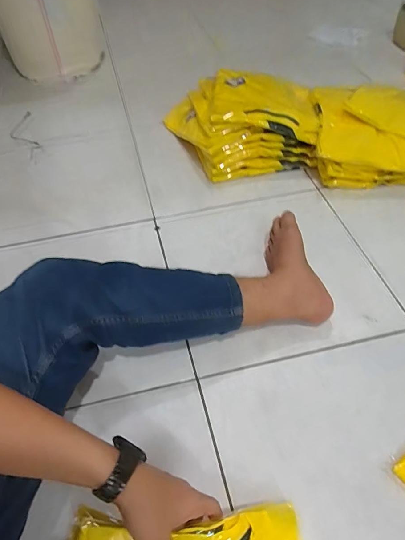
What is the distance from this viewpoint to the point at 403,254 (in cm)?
74.6

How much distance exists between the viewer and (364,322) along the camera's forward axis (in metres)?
0.63

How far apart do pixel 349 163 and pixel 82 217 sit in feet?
2.02

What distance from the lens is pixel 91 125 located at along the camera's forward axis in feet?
3.40

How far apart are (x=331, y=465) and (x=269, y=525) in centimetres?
13.1

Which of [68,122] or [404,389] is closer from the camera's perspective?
[404,389]

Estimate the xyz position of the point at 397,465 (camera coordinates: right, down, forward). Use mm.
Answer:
(273, 276, 479)

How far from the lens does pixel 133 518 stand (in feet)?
1.07

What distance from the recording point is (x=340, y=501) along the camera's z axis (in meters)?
0.45

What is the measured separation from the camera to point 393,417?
0.52 metres

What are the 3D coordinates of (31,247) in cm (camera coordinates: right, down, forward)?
(-37.4, -4.5, 74.6)

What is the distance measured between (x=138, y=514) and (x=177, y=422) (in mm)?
194

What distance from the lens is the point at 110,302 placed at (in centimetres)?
47.8

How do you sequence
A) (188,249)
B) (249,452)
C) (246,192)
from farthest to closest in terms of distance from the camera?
(246,192) > (188,249) > (249,452)

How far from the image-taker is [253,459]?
0.49 m

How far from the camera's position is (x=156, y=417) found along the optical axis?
0.53 m

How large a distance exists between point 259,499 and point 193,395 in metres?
0.17

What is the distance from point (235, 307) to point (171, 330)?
0.11 m

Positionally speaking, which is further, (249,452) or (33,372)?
(249,452)

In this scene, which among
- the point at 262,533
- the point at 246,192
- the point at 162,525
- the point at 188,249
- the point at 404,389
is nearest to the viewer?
the point at 162,525

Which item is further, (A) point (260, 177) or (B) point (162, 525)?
(A) point (260, 177)

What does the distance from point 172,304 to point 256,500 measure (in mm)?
296

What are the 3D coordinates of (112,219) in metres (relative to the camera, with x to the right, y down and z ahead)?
(-0.207, -0.113, 0.802)
